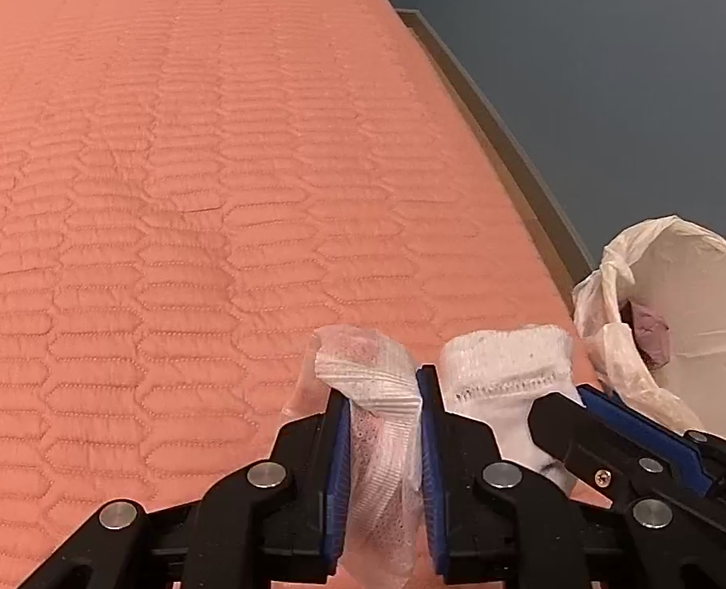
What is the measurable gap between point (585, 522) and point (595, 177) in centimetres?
101.7

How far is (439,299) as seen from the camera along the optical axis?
33.8 cm

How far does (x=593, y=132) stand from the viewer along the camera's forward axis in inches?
35.94

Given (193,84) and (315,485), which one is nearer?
(315,485)

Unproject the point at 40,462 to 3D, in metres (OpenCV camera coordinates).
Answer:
(-0.190, 0.103, 0.233)

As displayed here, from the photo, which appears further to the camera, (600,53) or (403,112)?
(600,53)

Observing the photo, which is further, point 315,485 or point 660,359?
point 660,359

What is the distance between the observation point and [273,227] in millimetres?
354

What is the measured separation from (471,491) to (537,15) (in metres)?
1.21

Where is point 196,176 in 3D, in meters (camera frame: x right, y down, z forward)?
(-0.136, -0.093, 0.374)

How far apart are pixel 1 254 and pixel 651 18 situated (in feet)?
3.29

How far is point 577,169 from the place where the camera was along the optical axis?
0.99m

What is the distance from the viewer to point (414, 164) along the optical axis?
0.42 meters

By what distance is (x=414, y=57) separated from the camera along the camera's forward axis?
0.54 meters

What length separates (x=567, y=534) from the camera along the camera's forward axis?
6.4 cm

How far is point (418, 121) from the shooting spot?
0.46 m

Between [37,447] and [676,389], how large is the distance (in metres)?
0.62
